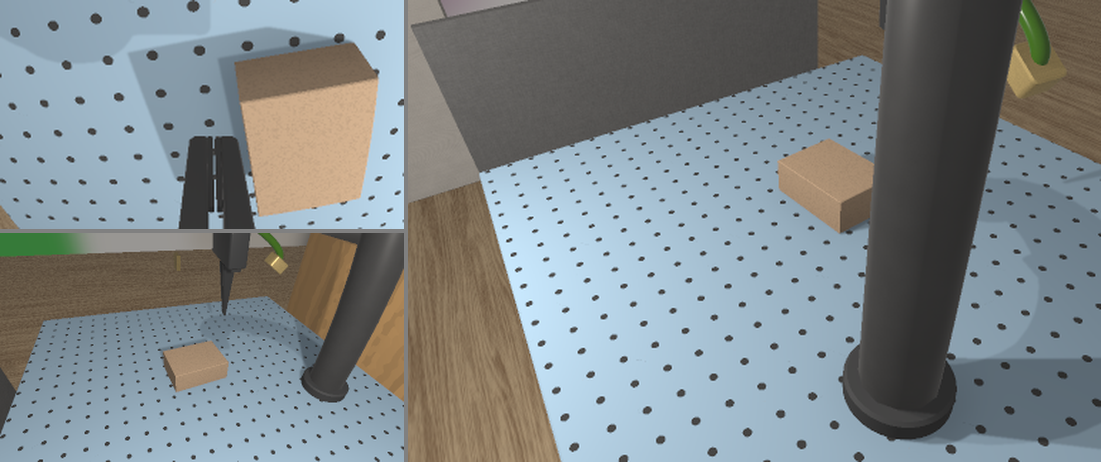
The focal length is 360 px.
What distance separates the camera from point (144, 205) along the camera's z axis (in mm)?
335

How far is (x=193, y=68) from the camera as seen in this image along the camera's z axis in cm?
23.6

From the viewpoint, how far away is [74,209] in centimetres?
34.7

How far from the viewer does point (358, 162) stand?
0.232 m

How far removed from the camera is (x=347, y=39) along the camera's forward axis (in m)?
0.220

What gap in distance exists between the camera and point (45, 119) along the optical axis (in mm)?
267

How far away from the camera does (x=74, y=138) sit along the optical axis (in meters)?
0.280

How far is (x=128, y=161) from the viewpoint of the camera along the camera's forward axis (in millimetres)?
295
